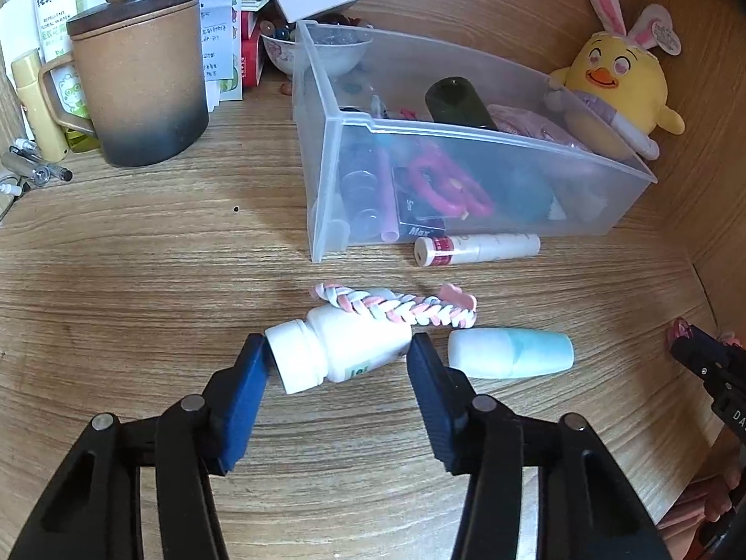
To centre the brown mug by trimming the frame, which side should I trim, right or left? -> right
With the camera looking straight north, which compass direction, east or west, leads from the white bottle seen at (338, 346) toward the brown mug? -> west
